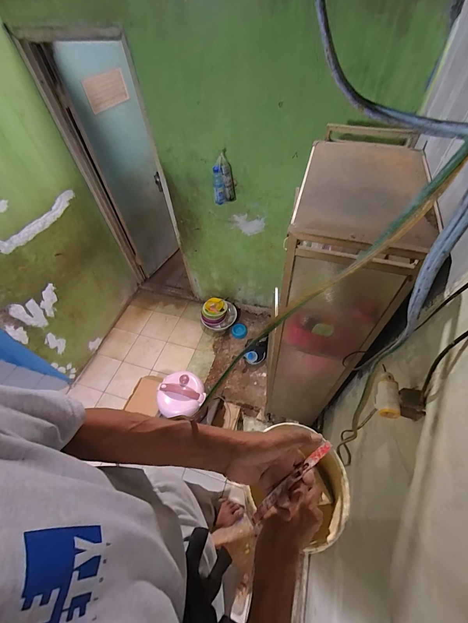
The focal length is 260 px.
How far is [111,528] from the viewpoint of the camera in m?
0.243

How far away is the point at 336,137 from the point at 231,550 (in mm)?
1690

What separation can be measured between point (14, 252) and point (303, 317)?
195.4 centimetres

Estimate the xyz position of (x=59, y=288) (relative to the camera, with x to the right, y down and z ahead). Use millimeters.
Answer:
(-1390, -185, 2095)

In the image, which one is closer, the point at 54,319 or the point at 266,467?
the point at 266,467

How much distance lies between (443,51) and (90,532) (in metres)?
1.617

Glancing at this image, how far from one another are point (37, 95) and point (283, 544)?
2871mm

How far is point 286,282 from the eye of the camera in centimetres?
83.1

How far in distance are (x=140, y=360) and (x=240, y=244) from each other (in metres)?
1.456

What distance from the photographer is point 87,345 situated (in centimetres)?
238.4

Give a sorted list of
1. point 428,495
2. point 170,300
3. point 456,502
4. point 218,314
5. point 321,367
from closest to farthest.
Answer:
point 456,502, point 428,495, point 321,367, point 218,314, point 170,300

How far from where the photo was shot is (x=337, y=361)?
42.06 inches

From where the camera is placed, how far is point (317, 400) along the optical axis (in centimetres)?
145.5

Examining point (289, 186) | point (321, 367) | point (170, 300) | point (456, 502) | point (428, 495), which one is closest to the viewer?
point (456, 502)

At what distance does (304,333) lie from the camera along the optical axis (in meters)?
1.039

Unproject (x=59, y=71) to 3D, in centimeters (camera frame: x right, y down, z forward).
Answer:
(-131.9, -181.9, 198.7)

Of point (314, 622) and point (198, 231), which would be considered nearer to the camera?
point (314, 622)

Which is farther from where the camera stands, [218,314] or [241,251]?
[218,314]

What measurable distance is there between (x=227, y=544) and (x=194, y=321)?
191.1 centimetres

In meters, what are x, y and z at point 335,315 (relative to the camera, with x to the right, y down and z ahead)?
(0.355, 0.014, 0.916)

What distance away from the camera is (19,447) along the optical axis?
24.7 cm

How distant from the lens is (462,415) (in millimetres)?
516

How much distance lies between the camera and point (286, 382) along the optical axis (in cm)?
143.7
